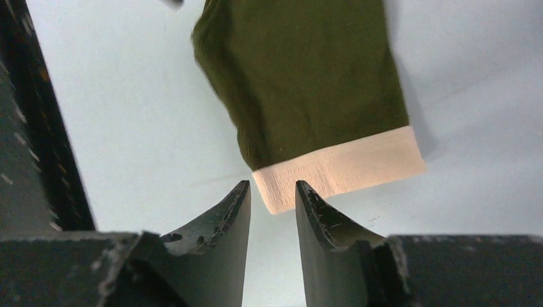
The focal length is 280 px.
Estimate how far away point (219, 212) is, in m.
0.098
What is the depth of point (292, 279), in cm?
23.0
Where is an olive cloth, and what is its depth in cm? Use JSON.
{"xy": [294, 59], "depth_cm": 21.7}
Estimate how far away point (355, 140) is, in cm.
21.4
